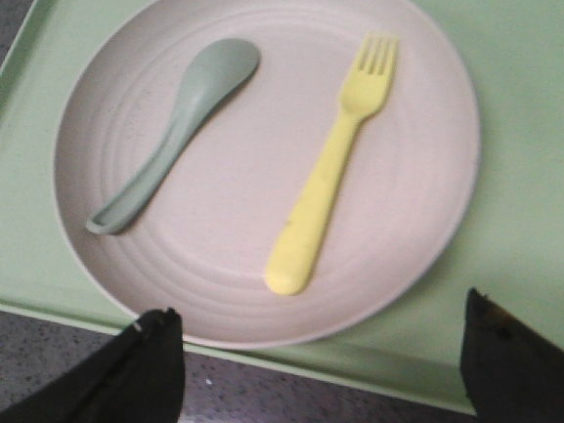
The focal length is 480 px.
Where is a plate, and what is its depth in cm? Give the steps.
Pixel: (192, 257)
Opposite edges: (54, 167), (477, 167)
Span in pixels = 477 - 54 = 423 px
True span ~ 22.2 cm
Distance = focal length * true span / span in pixels = 480 * 22.2 / 423 = 25.2 cm
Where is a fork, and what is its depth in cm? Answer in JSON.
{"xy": [364, 94], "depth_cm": 28.4}
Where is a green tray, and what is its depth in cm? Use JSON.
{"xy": [538, 244], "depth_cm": 24.0}
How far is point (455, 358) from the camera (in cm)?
22.6
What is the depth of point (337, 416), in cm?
22.6
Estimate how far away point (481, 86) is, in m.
0.28
